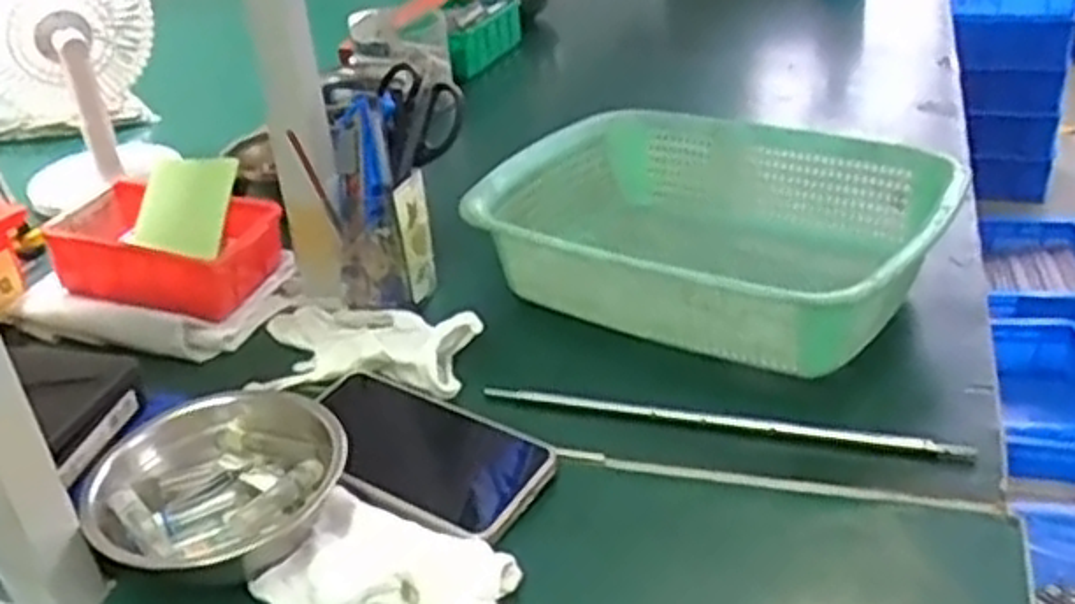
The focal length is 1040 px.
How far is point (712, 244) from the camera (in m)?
0.651
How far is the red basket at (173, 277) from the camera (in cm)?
75.7
